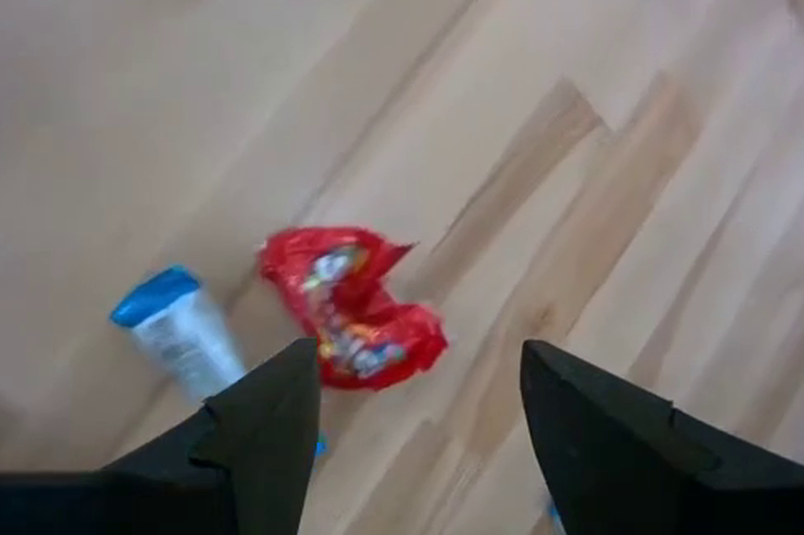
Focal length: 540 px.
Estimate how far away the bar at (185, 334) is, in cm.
18.5
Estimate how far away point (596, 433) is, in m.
0.077
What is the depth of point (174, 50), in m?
0.190
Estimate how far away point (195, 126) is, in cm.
19.5
